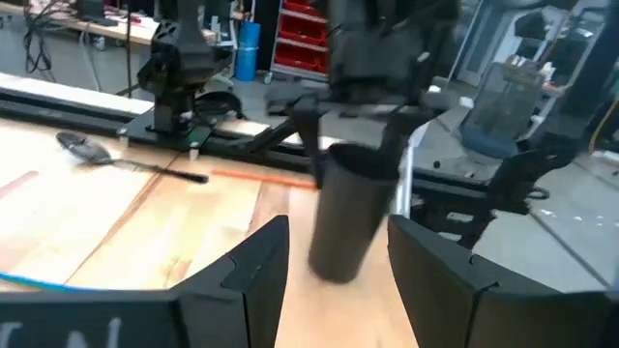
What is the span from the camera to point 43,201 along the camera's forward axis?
339 millimetres

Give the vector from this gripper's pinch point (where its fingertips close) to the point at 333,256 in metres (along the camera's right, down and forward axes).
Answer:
(0.011, 0.060, 0.200)

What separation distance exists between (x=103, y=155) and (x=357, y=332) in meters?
0.397

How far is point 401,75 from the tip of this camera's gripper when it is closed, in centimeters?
19.0

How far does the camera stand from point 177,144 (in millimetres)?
474

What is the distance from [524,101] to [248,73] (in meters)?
2.916

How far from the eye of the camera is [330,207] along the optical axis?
286 millimetres

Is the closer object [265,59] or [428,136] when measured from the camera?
[428,136]

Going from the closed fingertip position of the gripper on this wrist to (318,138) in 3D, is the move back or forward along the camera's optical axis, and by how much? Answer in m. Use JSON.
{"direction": "forward", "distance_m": 0.178}

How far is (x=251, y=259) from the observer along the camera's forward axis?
0.239ft

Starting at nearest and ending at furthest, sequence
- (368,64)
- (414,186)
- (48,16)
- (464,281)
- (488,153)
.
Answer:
1. (464,281)
2. (368,64)
3. (414,186)
4. (48,16)
5. (488,153)

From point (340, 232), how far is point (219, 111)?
0.436 m

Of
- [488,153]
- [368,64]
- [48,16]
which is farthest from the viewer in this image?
[488,153]

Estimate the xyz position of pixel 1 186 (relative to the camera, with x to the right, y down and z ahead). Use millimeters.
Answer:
(-347, 10, 346)

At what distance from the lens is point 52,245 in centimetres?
29.3

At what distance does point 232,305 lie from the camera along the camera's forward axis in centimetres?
5.4

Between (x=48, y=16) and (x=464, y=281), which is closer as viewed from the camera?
(x=464, y=281)

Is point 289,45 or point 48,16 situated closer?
point 48,16

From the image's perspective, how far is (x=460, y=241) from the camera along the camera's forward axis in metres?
0.571

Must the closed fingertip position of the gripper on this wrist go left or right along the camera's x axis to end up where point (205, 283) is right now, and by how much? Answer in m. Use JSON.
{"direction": "left", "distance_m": 0.031}

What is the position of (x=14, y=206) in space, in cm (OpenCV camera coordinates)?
(-31.1, 3.1, 32.5)

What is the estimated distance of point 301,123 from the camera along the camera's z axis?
283 millimetres

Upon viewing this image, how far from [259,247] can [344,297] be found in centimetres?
26.1

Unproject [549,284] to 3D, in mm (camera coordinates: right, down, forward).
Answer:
(1357, 616, 1767)

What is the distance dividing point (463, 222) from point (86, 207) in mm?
563

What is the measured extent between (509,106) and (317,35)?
7.566 feet

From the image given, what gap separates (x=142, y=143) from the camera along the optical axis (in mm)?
481
